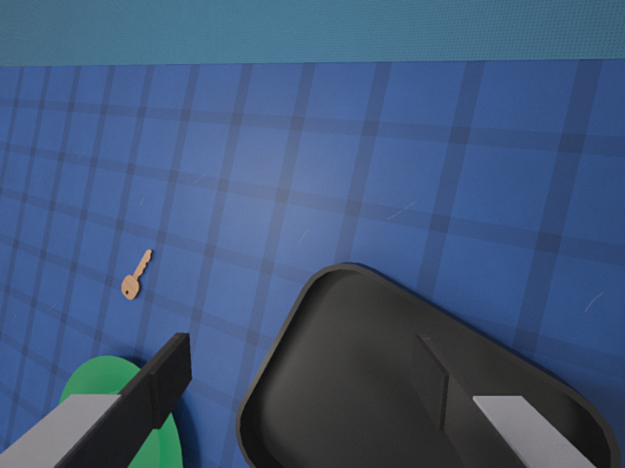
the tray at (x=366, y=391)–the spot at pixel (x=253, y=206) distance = 15.8 centimetres
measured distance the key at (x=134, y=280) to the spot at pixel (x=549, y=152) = 33.5 centimetres
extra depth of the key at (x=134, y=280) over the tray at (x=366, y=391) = 7.8 centimetres
